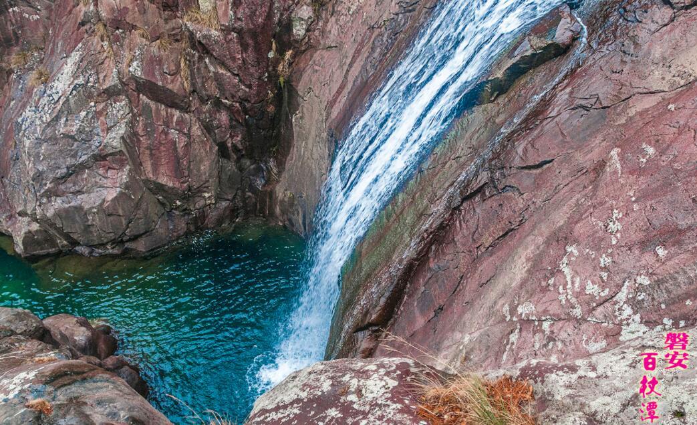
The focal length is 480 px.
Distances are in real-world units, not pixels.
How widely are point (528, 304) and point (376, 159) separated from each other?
4.84 m

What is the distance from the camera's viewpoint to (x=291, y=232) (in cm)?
1239

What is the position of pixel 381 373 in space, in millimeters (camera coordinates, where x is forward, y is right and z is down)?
(3957, 270, 1324)

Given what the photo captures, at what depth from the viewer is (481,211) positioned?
5.88 metres

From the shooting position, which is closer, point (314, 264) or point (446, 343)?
point (446, 343)

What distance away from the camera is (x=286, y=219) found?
1246cm

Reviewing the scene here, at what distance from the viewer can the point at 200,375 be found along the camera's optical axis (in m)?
8.89

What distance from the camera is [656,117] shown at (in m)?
4.55

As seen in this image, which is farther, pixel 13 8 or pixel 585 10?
pixel 13 8

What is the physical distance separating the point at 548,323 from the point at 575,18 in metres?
4.18

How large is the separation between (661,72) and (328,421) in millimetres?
4586

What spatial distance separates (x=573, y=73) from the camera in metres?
5.73

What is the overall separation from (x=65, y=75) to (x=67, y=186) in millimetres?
2597

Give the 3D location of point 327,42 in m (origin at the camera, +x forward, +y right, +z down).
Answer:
(11.12, -0.49, -3.94)

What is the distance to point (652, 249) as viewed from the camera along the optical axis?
13.1 feet

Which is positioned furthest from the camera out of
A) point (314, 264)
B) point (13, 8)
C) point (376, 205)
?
point (13, 8)

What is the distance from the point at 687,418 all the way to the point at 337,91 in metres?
9.12

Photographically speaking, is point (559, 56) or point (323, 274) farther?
point (323, 274)

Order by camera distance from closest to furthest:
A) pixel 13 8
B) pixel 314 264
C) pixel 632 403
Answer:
pixel 632 403, pixel 314 264, pixel 13 8

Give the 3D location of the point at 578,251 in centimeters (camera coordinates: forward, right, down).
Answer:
(450, 215, 37)

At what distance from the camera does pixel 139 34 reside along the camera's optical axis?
11.2m

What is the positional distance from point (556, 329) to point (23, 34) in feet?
46.7

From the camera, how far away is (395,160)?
838 cm
